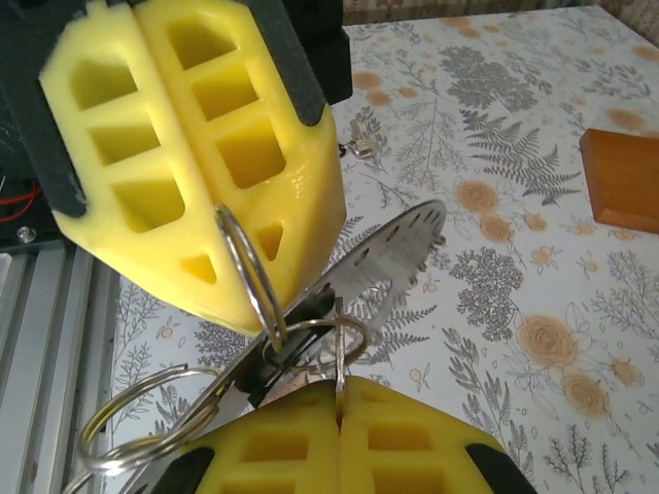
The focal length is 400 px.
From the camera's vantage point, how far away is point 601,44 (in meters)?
0.567

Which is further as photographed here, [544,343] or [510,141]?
[510,141]

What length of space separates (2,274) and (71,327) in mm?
82

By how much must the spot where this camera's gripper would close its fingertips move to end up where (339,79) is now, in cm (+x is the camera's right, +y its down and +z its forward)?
(0.1, -9.1, 3.9)

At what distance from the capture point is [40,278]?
0.318 m

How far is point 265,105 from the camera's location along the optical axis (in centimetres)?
7.0

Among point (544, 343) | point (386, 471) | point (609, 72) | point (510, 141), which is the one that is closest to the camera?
point (386, 471)

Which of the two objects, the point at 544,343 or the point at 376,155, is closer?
the point at 544,343

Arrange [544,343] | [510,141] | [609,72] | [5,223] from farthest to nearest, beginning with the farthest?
[609,72]
[510,141]
[5,223]
[544,343]

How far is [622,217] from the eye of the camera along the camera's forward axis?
0.354 metres

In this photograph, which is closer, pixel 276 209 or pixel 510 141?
pixel 276 209

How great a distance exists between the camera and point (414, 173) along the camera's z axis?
397mm

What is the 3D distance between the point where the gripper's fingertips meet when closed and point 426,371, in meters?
0.204

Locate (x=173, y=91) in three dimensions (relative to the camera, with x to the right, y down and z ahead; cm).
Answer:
(-2.8, -2.7, 7.0)

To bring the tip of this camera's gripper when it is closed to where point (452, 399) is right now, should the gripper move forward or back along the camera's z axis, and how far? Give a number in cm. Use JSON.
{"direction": "forward", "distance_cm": 17.5}

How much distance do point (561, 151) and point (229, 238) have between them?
453mm

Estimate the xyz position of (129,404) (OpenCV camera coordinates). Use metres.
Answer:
(-0.133, 0.104, 0.261)

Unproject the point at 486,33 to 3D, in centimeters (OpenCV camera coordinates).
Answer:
(22.3, -30.9, 57.8)

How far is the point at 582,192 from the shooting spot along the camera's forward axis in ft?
1.271

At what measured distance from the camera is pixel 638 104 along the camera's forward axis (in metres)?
0.479

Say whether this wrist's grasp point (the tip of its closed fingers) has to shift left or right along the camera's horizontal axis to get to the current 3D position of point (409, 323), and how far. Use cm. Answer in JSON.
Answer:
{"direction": "right", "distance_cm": 5.6}

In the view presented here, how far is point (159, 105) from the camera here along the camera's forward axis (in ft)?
0.223

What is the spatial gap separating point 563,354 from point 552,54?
0.451m

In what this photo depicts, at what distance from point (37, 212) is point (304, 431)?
378 mm

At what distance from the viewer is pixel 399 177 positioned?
1.293 feet

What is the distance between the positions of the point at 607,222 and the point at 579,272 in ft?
0.223
